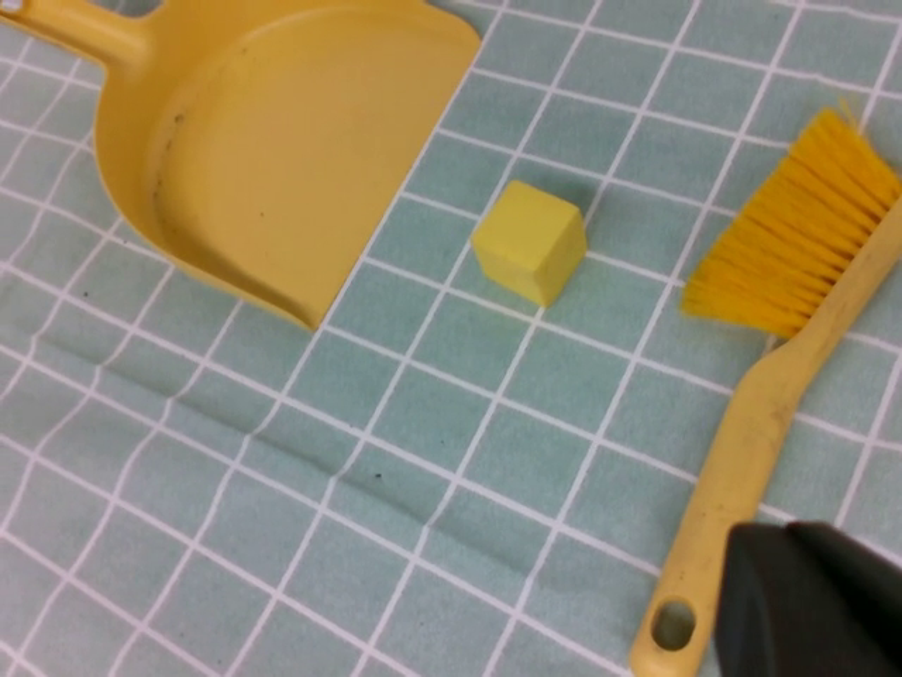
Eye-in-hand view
In camera coordinates, the block at (532, 240) has a depth of 35 cm.
The true width of the block at (532, 240) is 5 cm.
As the crow flies, the brush handle at (733, 467) to the block at (532, 240) is 12 cm.
